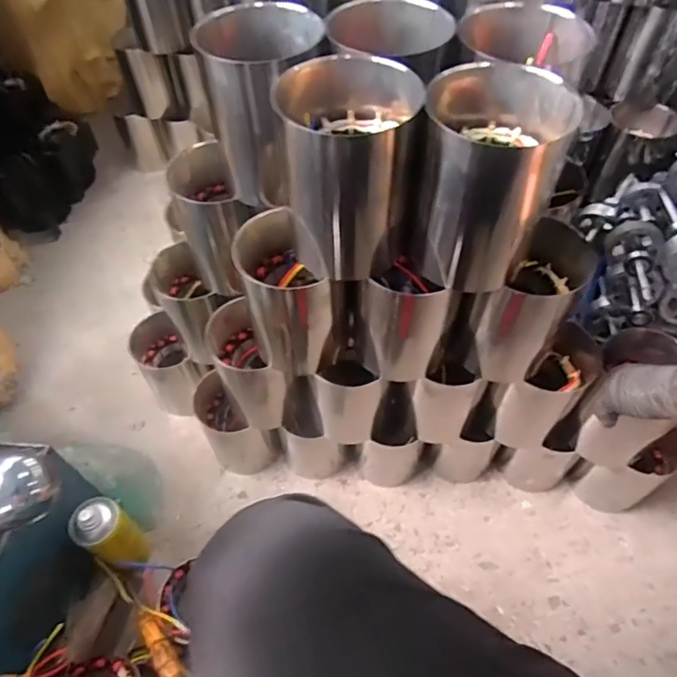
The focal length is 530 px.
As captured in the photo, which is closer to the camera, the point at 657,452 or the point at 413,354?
the point at 413,354

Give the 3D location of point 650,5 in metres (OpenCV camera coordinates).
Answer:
(0.518, -0.554, 0.885)

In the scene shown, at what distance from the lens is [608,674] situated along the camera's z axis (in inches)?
27.99

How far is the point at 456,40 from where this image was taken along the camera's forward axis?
0.488 m

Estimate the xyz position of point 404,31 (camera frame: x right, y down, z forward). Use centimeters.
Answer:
(6.8, -32.0, 55.5)

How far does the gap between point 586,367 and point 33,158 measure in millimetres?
1215

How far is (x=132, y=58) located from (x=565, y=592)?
1.326m

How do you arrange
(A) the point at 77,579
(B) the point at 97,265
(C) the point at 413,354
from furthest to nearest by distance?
(B) the point at 97,265
(A) the point at 77,579
(C) the point at 413,354

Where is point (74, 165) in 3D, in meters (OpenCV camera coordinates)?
(-0.637, -0.419, 1.285)

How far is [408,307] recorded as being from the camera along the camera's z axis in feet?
1.906

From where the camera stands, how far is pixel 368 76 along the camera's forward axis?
480mm

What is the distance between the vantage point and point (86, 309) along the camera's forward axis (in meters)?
1.195

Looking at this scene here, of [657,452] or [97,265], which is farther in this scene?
[97,265]

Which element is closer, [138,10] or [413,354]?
[413,354]

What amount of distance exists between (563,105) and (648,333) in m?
0.376

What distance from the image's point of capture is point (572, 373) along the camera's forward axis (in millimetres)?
711

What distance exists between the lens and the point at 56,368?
1104 mm

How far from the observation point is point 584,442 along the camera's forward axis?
0.747 m

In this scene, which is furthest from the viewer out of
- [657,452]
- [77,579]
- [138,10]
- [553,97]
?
[138,10]

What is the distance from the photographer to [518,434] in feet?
2.445

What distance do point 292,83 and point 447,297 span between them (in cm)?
25.5

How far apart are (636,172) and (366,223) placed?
2.394ft

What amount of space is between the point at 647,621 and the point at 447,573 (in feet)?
0.960
